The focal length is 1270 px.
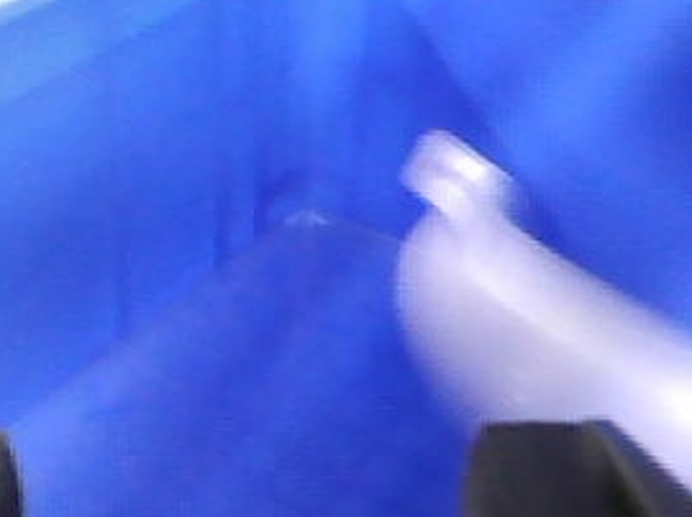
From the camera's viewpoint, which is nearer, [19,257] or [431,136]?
[19,257]

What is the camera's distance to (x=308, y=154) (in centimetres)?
55.7

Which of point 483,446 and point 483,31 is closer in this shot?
point 483,446

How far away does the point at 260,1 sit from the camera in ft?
1.587

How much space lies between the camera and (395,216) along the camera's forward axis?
1.810 ft

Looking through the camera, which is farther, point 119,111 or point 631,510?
point 119,111

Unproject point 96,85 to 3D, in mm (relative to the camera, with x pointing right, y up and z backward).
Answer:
(-84, 58, -414)

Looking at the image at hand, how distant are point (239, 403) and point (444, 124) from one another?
0.468 ft

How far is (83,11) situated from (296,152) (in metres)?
0.168

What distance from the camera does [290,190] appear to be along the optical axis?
0.559m

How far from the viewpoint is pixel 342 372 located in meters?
0.485

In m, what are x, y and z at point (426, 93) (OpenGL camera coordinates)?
(0.032, 0.067, -0.515)

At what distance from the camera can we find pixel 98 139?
0.426 m

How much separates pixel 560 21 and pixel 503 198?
0.077 metres

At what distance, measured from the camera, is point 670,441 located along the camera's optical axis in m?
0.424

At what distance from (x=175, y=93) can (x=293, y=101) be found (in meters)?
0.085

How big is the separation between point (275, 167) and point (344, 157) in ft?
0.107

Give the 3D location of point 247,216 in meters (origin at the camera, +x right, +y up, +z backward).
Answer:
(-0.043, 0.018, -0.540)

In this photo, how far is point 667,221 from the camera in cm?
48.2

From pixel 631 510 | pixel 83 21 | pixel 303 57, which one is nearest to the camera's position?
pixel 631 510

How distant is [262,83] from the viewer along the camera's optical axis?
1.666 ft

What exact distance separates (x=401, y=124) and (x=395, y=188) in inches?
1.21

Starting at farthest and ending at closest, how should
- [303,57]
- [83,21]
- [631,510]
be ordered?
[303,57] > [83,21] > [631,510]
